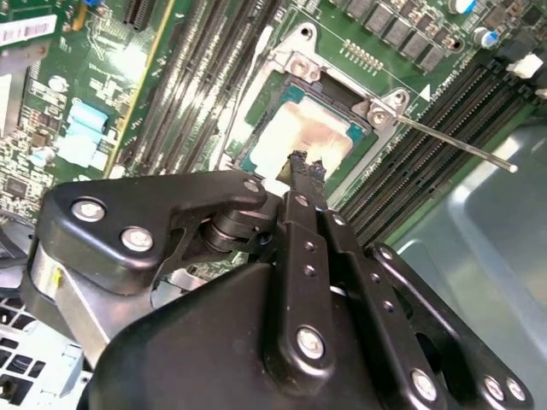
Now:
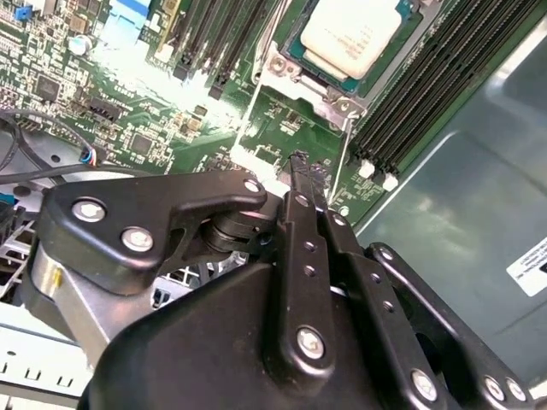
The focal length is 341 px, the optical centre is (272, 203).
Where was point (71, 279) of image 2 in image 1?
on the gripper
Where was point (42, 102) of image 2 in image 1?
[12, 198]
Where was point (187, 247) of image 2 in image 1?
on the gripper
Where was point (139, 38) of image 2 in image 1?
[98, 149]
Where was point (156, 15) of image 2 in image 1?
[112, 131]
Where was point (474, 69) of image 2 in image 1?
[435, 185]
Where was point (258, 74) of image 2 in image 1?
hidden
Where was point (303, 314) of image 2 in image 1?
on the gripper
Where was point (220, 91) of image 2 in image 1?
hidden
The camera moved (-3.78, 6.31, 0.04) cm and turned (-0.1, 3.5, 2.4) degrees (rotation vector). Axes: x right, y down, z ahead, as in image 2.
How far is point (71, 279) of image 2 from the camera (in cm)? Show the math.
In image 1: it moves with the camera, so can't triangulate
Depth ≈ 6.8 cm
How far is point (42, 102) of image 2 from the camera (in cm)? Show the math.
In image 1: (12, 198)
Lens distortion: small
Corrected for the turn = (12, 198) rotated by (0.1, -3.5, -2.4) degrees = (-23, 209)
Disparity in y = 209 − 102 = 107 px
Pixels from centre = 209 − 203 = 6 px
Depth = (focal length × move down − pixels from centre × move ahead) / disparity = (341 × 6.31 − 6 × 0.04) / 107 = (2151.71 − 0.24) / 107 = 2151.47 / 107 = 20.1 cm
